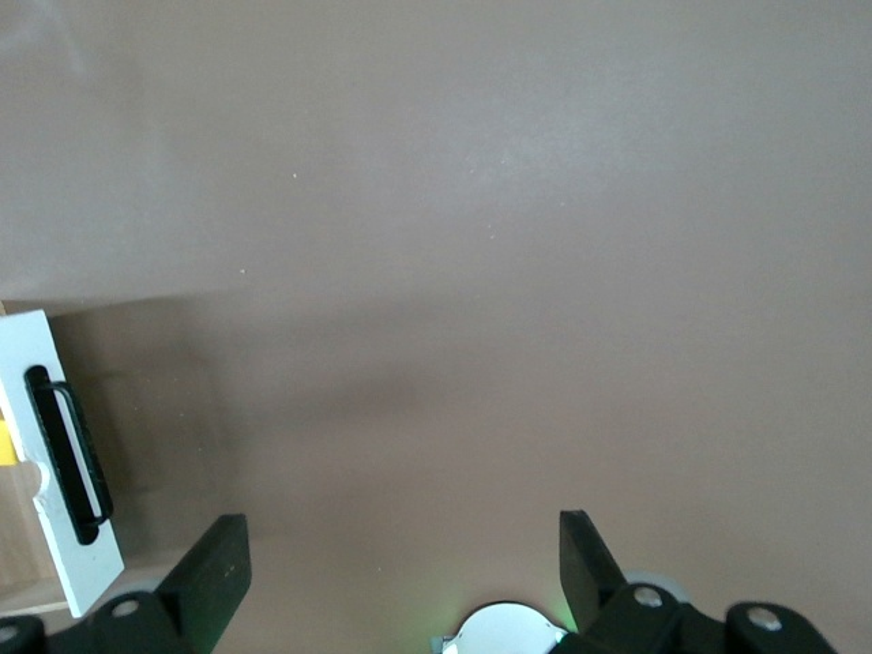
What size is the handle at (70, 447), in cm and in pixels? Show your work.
Real size ~ 19.3 cm
Edge pixels: (44, 368), (98, 531)
Size in pixels = sqrt((98 - 44)**2 + (531 - 368)**2) = 172 px
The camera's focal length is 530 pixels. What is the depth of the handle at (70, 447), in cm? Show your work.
Distance from the camera = focal length * real size / size in pixels = 530 * 19.3 / 172 = 59.5 cm
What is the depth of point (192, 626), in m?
0.12
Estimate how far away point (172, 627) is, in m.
0.10
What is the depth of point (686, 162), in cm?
62.1
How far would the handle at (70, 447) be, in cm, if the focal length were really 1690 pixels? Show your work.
Distance from the camera = focal length * real size / size in pixels = 1690 * 19.3 / 172 = 189.6 cm
